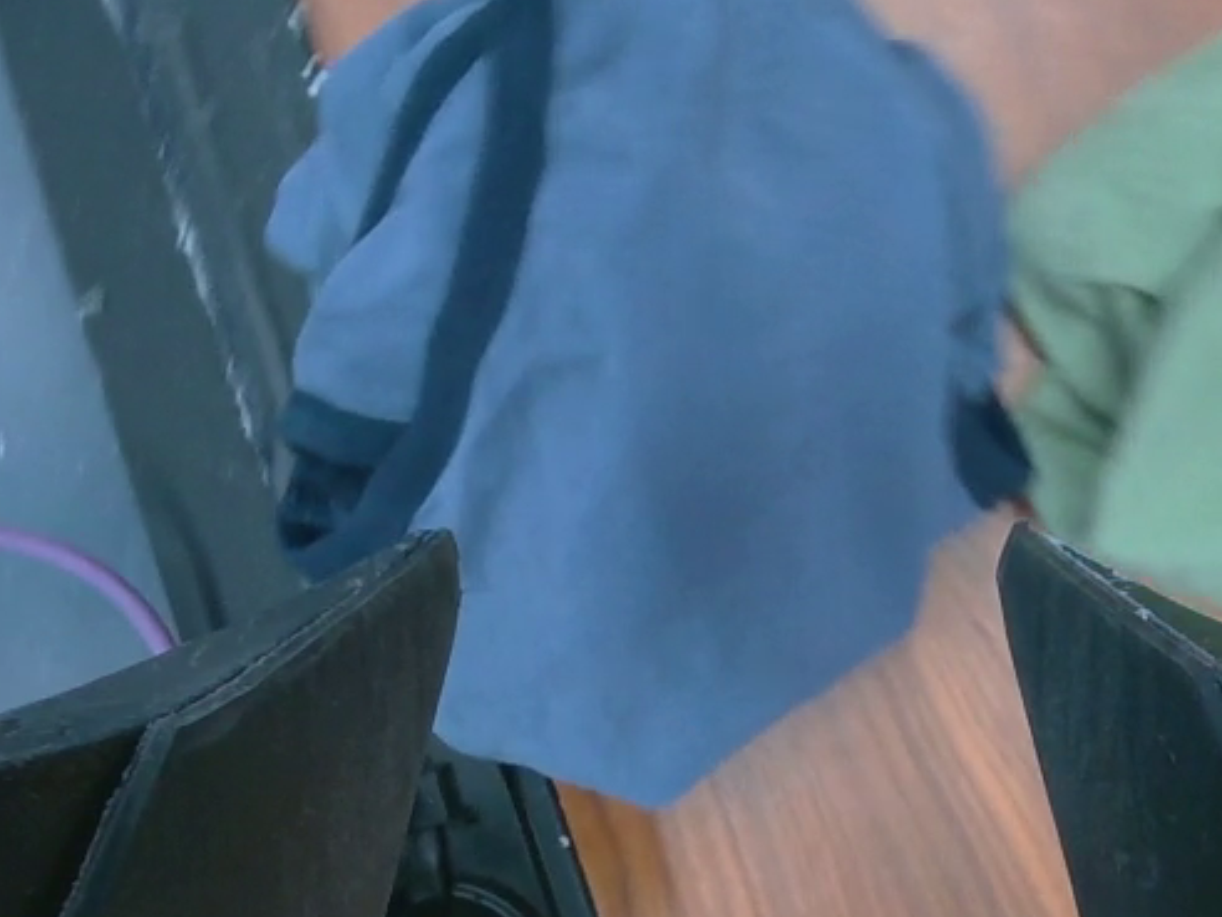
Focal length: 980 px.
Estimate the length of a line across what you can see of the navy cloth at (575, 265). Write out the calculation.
True size ≈ 22.7 cm
Endpoints: (378, 32), (894, 640)
Size in the image = √((894 − 378)² + (640 − 32)²) = 797 px
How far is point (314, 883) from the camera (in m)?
0.10
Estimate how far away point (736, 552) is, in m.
0.25
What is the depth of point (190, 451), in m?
0.34
